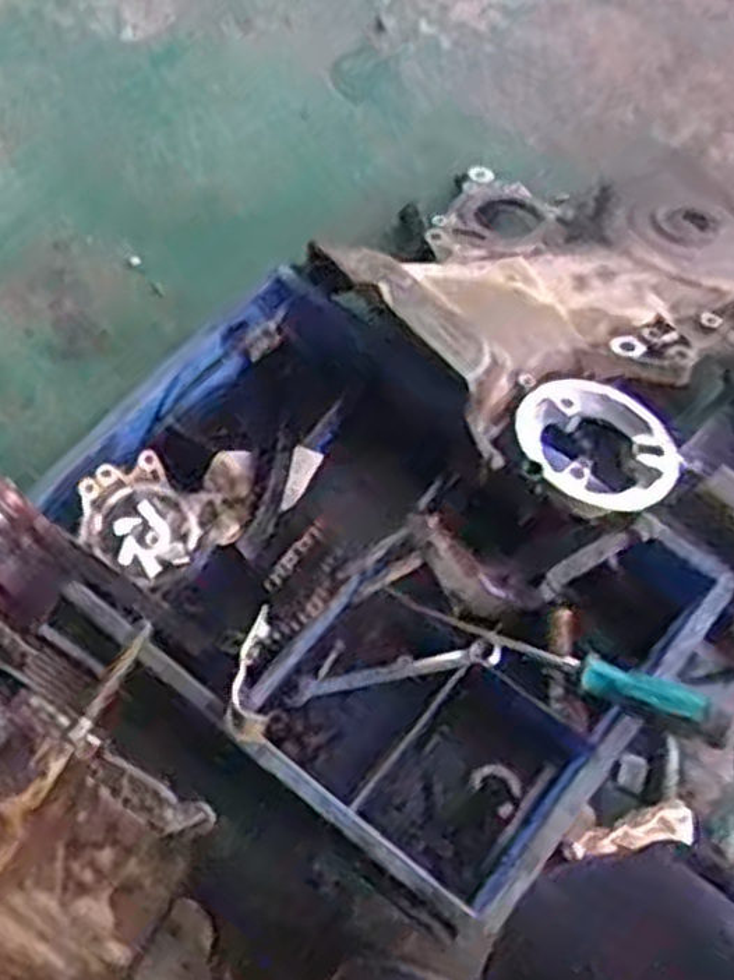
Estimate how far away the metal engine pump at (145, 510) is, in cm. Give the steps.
Opposite edges: (98, 466), (170, 581)
True size: about 10.1 cm
Size in pixels = sqrt((170 - 98)^2 + (581 - 466)^2) = 136 px
Focal length: about 1090 px
Distance = focal length * true size / size in pixels = 1090 * 10.1 / 136 = 80.9 cm
